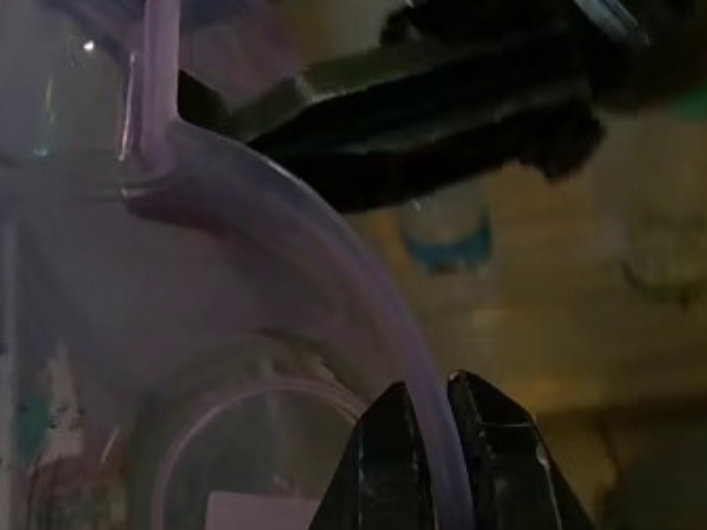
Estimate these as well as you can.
Please tell me the depth of pixel 492,467 as seen from the camera. [cm] Round it. Answer: Approx. 8cm.
Please tell me the depth of pixel 269,216 as seen from the camera. [cm] Round it. Answer: Approx. 10cm.
Please tell me the depth of pixel 180,332 as seen from the camera. [cm] Round it. Answer: Approx. 15cm.
Please tell me the depth of pixel 463,518 as seen from the camera. [cm] Round it. Answer: Approx. 8cm.
Please tell me the depth of pixel 402,452 as seen from the camera. [cm] Round it. Answer: Approx. 8cm.
Please tell me the depth of pixel 169,524 as seen from the camera. [cm] Round it. Answer: Approx. 15cm.
